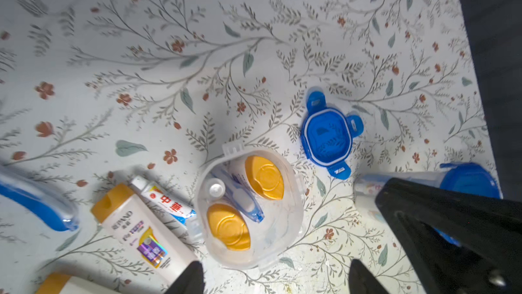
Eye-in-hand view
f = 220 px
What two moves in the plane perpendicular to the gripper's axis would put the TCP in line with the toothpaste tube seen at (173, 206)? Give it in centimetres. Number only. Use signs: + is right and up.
-11.3, -8.0
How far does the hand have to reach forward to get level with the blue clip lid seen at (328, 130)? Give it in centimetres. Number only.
25.0
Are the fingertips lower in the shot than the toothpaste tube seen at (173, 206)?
yes
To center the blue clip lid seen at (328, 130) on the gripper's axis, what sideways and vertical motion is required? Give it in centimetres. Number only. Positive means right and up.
8.8, -4.2
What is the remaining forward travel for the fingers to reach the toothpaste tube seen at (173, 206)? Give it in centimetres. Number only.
13.1
